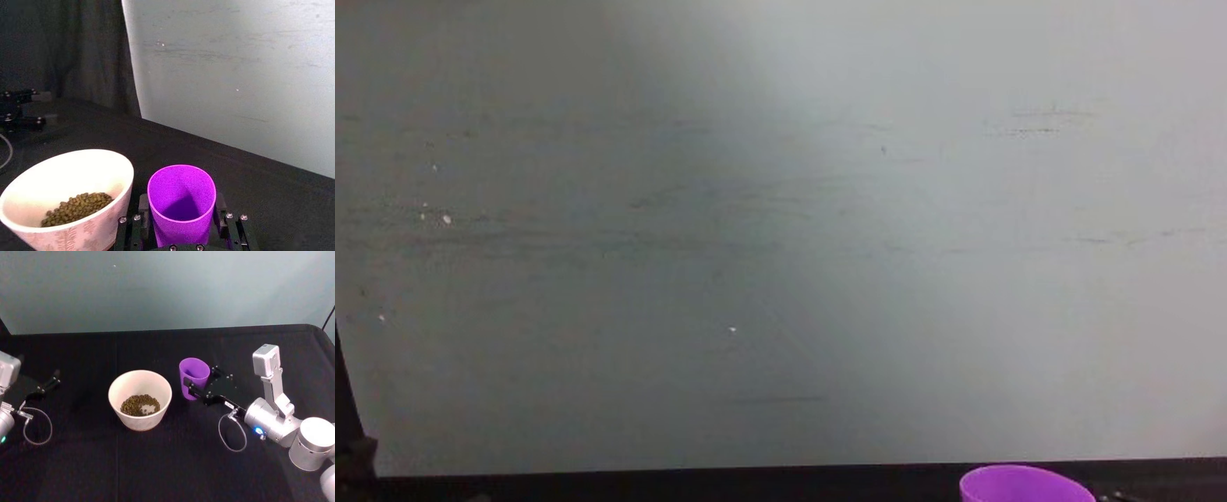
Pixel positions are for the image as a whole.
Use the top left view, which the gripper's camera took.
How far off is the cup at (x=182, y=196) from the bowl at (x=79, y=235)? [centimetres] Close to 9.7 centimetres.
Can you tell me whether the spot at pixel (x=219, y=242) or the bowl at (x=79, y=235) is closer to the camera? Pretty sure it's the bowl at (x=79, y=235).
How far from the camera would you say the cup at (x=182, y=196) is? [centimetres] The cup at (x=182, y=196) sits about 17.2 centimetres away.
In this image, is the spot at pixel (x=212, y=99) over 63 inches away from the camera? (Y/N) N
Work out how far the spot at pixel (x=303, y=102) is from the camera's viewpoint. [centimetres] The camera is 56.4 centimetres from the spot at pixel (x=303, y=102).
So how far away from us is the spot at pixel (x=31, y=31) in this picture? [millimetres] Its depth is about 693 millimetres.
